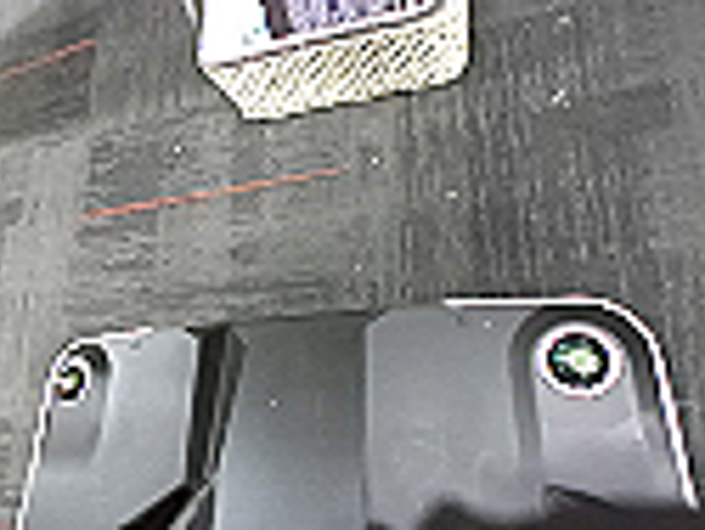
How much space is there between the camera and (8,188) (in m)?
1.11

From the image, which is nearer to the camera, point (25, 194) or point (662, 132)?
point (662, 132)

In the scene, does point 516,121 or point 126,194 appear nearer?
point 516,121

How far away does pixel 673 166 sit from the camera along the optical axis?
2.199 ft

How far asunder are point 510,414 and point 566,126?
1.562ft

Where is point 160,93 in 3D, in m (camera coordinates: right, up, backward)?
(-0.406, 0.365, -1.002)

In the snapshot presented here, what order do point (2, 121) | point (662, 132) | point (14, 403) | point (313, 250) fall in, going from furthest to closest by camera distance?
point (2, 121)
point (14, 403)
point (313, 250)
point (662, 132)

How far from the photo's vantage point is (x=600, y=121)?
2.331ft

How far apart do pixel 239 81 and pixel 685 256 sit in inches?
26.06

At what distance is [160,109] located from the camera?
39.04 inches

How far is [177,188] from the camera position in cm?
93.0

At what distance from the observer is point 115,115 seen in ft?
3.40

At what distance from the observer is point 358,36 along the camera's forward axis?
0.68 meters

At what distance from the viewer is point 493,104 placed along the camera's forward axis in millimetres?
764

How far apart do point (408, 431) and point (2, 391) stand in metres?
0.97

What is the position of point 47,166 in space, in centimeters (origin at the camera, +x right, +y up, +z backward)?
(-71.4, 23.3, -107.7)

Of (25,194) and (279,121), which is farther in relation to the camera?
(25,194)

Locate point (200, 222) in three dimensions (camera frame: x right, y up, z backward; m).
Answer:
(-0.285, 0.079, -0.893)

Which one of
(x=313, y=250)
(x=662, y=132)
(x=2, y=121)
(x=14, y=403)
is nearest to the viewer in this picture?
(x=662, y=132)

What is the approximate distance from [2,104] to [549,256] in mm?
1347

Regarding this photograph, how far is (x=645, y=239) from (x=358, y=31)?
455 mm

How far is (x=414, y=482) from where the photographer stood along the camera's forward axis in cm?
41.3

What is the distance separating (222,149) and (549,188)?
56.3 cm
